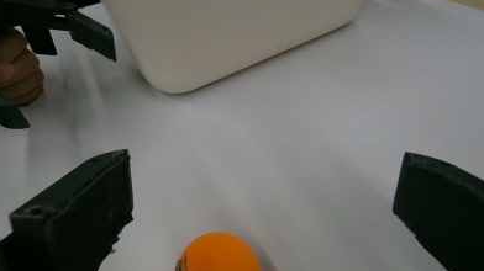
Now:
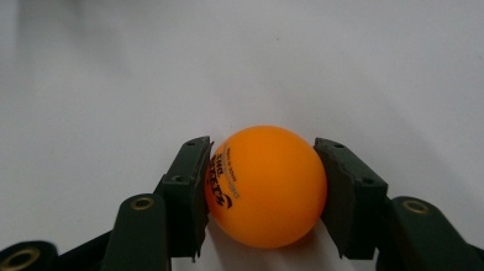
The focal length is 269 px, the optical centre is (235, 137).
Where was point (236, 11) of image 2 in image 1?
[197, 127]
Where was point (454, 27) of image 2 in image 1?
[356, 124]
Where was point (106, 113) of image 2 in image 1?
hidden
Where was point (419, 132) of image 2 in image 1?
[335, 212]
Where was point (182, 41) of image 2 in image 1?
[156, 156]
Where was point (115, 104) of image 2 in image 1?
hidden
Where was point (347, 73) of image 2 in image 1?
[281, 170]
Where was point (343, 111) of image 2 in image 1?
[280, 202]
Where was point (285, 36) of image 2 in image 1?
[234, 144]
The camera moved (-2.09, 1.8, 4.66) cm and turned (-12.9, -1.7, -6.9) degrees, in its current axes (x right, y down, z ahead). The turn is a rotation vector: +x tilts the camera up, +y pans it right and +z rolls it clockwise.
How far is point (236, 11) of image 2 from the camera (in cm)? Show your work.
Match in image 1: (197, 127)
Lens distortion: small
With the camera's turn undone = (197, 127) rotated by (12.9, 1.7, 6.9) degrees = (209, 61)
Parallax in y = 61 − 11 = 50 px
Pixels from centre = 61 − 137 = -76 px
Depth = (focal length × move down − pixels from centre × move ahead) / parallax = (269 × 1.8 − (-76) × 4.66) / 50 = (484.2 − (-354.16)) / 50 = 838.36 / 50 = 16.8 cm
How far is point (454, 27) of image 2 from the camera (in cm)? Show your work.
Match in image 1: (356, 124)
Lens distortion: small
With the camera's turn undone = (356, 124) rotated by (12.9, 1.7, 6.9) degrees = (374, 77)
Parallax in x = 374 − 454 = -80 px
Pixels from centre = 374 − 235 = 139 px
Depth = (focal length × move right − pixels from centre × move ahead) / parallax = (269 × (-2.09) − 139 × 4.66) / (-80) = (-562.21 − 647.74) / (-80) = -1209.95 / (-80) = 15.1 cm
